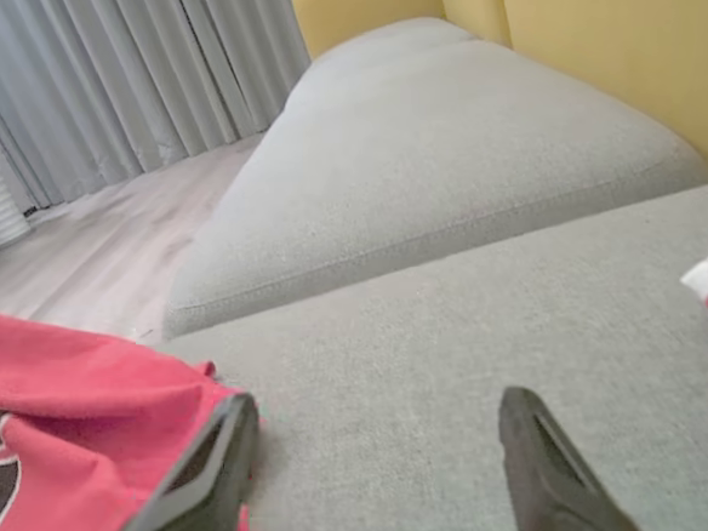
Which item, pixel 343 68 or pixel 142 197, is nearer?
pixel 343 68

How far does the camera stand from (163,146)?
373.2cm

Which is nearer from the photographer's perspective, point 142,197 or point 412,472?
point 412,472

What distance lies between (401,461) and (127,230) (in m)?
2.532

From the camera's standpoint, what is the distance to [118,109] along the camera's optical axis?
12.003 feet

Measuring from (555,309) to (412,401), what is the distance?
0.084m

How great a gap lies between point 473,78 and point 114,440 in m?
0.830

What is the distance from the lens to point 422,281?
14.36 inches

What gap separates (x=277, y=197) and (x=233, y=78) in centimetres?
310.6

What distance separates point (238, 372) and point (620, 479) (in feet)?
0.676

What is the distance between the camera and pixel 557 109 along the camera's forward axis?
26.65 inches

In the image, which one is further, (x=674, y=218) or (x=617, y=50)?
(x=617, y=50)

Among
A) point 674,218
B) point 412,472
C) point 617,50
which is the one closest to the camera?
point 412,472

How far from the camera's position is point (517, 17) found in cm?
134.2

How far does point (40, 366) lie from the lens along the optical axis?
1.005ft

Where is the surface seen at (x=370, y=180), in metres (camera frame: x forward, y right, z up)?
(0.644, 0.017, 0.087)

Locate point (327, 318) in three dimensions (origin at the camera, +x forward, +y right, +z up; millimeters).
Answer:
(351, -15, -31)

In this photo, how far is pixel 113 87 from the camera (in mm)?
3615

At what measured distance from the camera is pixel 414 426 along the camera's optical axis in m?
0.225

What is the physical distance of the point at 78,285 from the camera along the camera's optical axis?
204.8cm

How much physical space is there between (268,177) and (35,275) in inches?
76.15

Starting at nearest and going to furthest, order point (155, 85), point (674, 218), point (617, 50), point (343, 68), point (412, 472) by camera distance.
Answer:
point (412, 472)
point (674, 218)
point (617, 50)
point (343, 68)
point (155, 85)

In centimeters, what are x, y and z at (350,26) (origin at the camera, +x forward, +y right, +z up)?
(269.1, -1.0, 99.1)
